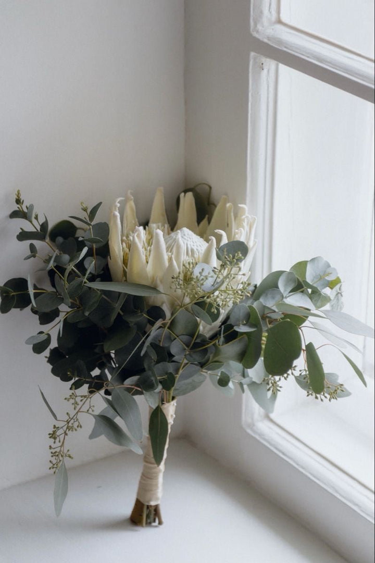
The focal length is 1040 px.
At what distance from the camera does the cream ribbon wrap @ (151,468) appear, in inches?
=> 47.9 inches
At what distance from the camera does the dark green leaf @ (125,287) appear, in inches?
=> 42.3 inches
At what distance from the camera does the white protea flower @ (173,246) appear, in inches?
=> 45.3 inches
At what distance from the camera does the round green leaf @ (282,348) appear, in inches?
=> 41.4 inches
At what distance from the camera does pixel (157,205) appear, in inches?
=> 49.7 inches
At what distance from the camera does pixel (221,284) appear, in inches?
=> 42.1 inches
